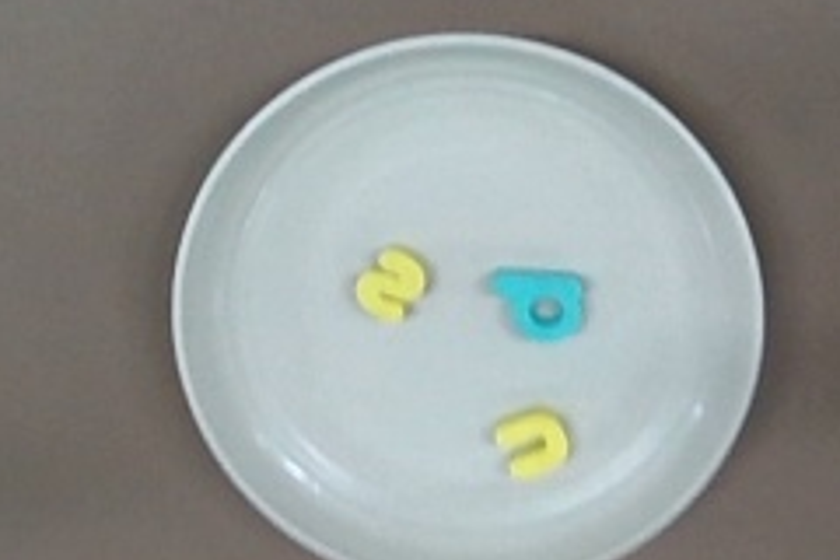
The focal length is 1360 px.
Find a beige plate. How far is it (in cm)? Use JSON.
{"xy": [281, 439], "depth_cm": 48.8}
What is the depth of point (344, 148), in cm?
44.6
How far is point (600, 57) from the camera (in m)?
0.443
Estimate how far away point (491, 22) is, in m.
0.439
